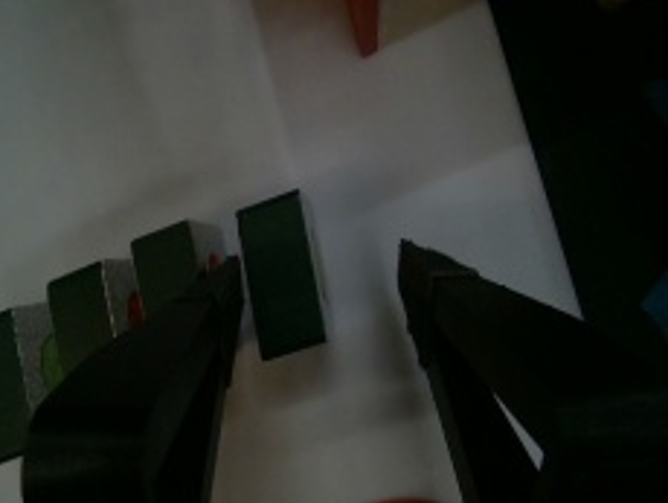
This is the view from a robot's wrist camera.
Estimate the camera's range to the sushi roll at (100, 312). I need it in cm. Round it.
14
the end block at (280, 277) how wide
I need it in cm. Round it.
2
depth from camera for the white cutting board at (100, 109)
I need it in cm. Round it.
19
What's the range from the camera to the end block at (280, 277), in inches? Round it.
5
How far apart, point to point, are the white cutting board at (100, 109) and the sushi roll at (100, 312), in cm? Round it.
8
